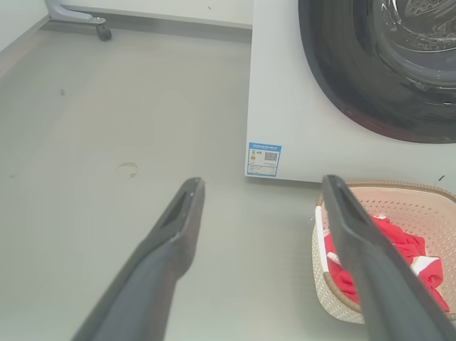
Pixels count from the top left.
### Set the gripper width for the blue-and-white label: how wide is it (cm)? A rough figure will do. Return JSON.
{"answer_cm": 7}

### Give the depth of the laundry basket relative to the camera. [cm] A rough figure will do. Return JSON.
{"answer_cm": 59}

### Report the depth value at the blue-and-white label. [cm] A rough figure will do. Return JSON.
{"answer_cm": 62}

